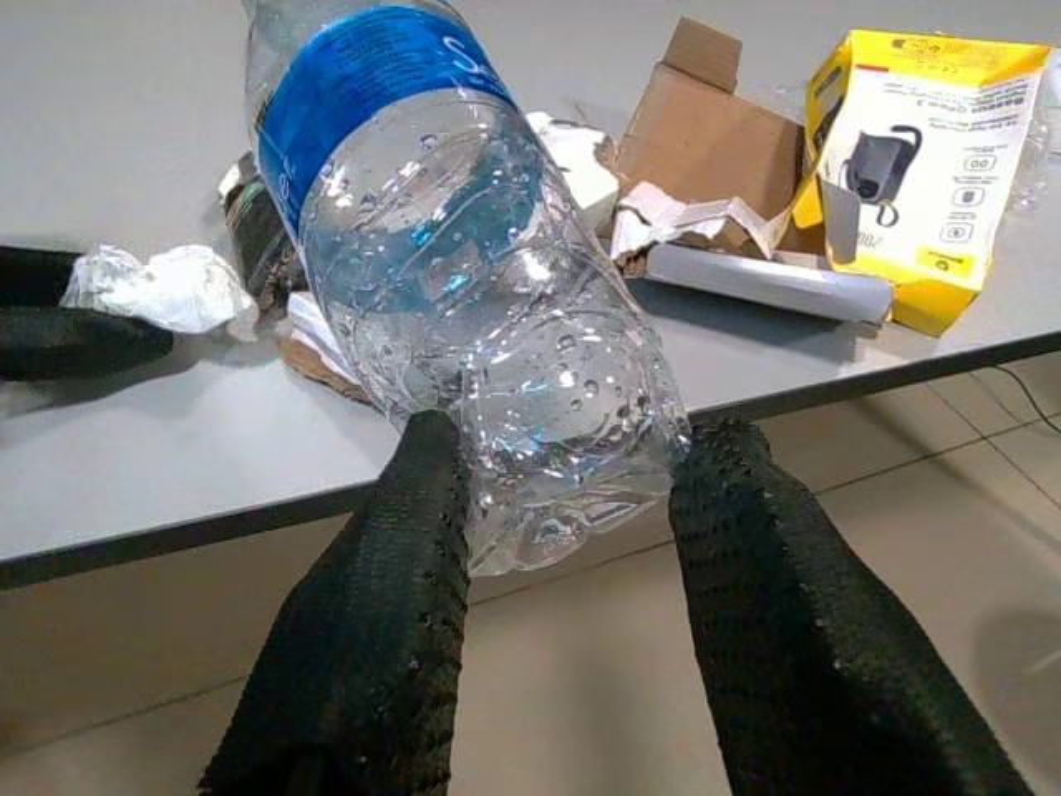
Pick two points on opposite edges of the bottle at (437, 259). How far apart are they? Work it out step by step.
Actual size ≈ 4.9 cm
Edges: (330, 323), (564, 184)
Size in the image = √((564 - 330)² + (323 - 184)²) = 272 px
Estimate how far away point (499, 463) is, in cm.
9.7
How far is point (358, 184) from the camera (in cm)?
11.1
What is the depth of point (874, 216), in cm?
31.6
